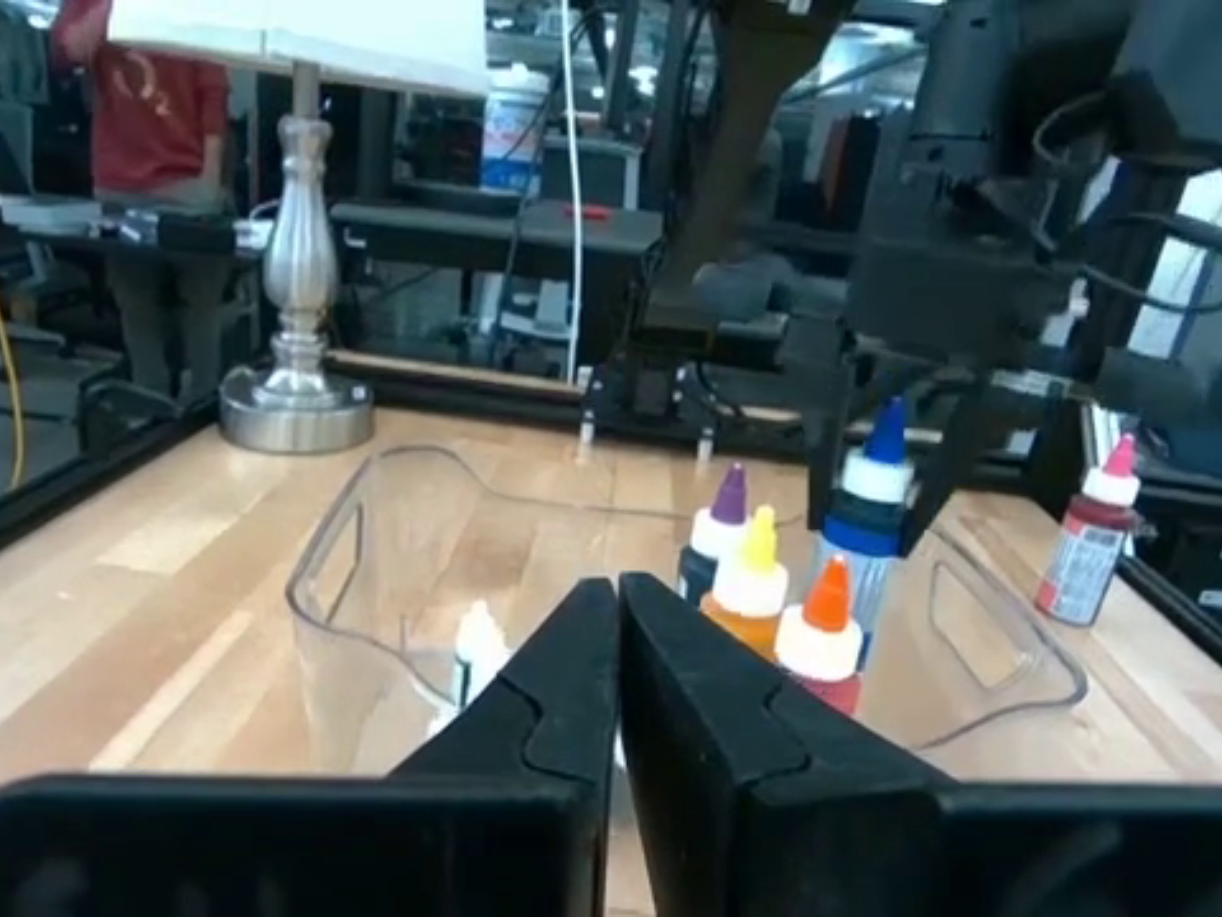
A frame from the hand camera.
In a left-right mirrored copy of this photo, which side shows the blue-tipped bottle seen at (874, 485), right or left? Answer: left
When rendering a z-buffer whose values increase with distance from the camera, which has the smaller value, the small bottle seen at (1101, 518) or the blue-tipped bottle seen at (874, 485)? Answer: the blue-tipped bottle
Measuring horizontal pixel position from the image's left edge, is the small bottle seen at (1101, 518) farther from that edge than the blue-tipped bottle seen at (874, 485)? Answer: yes
